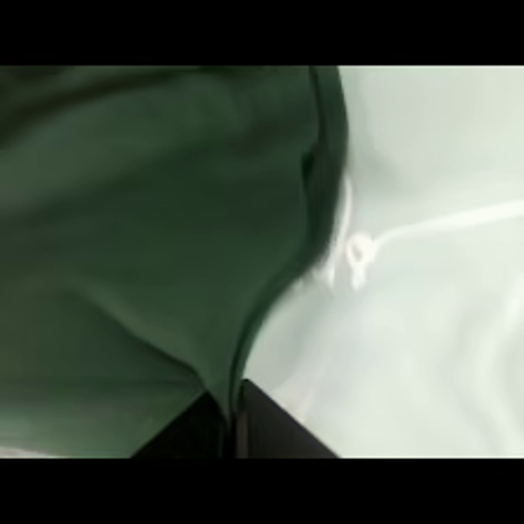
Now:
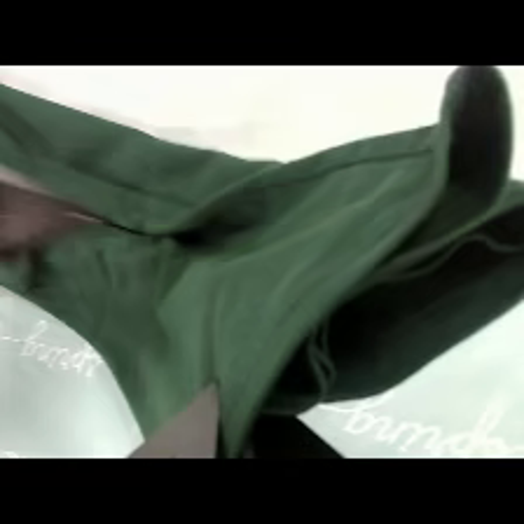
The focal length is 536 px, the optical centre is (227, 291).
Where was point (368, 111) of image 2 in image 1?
out of view
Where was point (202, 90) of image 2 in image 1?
out of view
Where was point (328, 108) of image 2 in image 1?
out of view
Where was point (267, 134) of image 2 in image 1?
out of view
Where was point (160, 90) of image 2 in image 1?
out of view
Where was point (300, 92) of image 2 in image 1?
out of view
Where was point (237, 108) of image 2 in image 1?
out of view
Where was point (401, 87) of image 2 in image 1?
out of view
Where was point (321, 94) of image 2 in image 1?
out of view
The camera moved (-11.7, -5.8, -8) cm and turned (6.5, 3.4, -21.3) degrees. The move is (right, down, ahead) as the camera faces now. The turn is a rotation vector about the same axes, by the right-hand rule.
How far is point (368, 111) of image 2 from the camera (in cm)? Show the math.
Match in image 1: out of view, so can't triangulate
Depth ≈ 35.0 cm
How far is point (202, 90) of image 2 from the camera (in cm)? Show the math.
Match in image 1: out of view, so can't triangulate
Depth ≈ 41.0 cm
